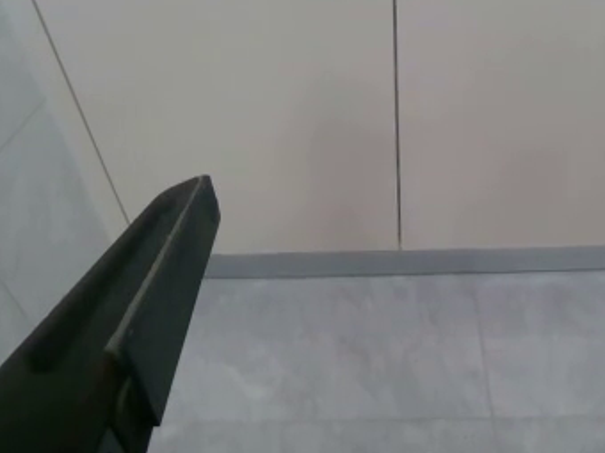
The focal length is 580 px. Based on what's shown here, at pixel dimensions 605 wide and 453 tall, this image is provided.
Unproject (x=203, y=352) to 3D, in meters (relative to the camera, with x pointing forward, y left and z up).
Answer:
(0.947, 0.152, -0.199)

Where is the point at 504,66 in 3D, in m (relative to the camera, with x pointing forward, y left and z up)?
(0.670, -0.243, 0.194)

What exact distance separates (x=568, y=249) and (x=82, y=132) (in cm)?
76.2

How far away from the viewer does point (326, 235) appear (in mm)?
894

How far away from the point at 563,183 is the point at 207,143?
49.8cm

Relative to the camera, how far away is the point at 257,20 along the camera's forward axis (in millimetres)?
665

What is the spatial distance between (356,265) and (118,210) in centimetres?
39.0

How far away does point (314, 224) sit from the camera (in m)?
0.881

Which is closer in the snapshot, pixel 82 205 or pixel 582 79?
pixel 582 79

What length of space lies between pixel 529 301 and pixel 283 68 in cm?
56.1

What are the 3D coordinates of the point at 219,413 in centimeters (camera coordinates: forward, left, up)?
(86.5, 11.7, -27.0)

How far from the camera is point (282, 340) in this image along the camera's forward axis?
94.7cm

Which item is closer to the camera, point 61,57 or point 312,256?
point 61,57

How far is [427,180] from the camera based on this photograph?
2.638 ft

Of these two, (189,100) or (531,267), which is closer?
(189,100)

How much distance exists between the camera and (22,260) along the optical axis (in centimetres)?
70.2

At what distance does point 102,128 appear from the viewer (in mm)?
790

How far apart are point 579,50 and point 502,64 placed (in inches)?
3.61

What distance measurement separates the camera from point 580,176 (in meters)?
0.773

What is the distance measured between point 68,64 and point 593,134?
2.177 ft

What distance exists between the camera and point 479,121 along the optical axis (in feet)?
2.385
